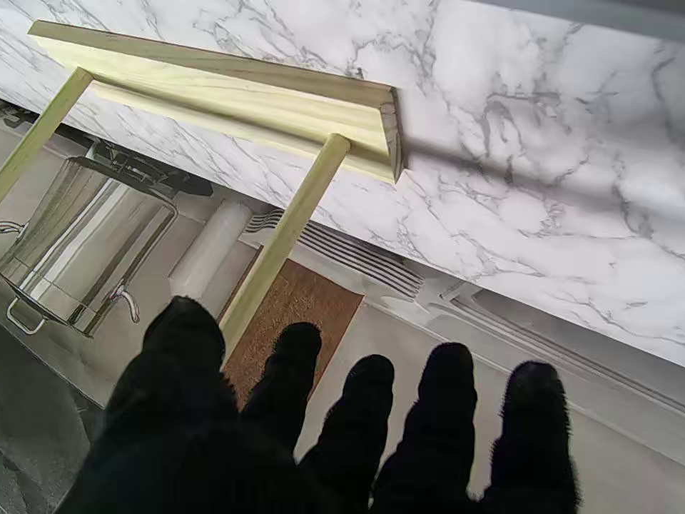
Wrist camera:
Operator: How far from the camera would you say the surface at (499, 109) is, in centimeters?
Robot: Roughly 19.2 centimetres
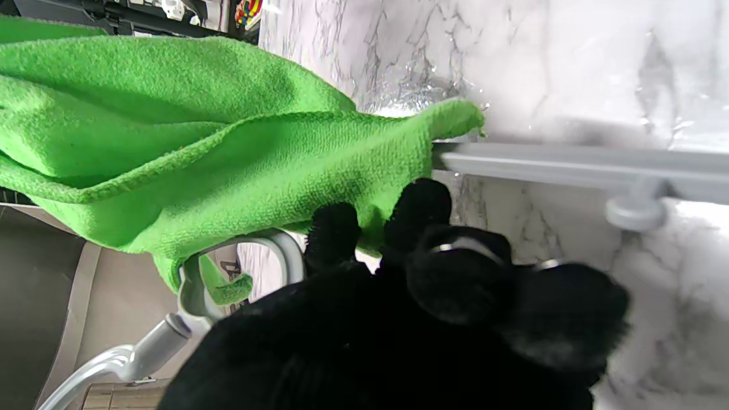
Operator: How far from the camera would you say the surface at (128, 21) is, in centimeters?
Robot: Roughly 97.0 centimetres
